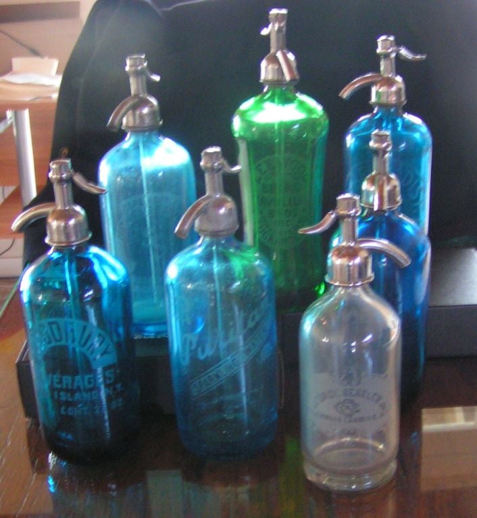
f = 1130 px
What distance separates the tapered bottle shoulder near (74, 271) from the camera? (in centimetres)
108.2 cm
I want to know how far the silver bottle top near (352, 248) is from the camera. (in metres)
1.017 m
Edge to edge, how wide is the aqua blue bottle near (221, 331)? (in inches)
4.0 in
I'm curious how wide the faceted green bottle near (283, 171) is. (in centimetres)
8.7 cm
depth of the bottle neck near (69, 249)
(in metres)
1.083 m
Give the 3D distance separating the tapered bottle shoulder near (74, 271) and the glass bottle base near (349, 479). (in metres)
0.327 m
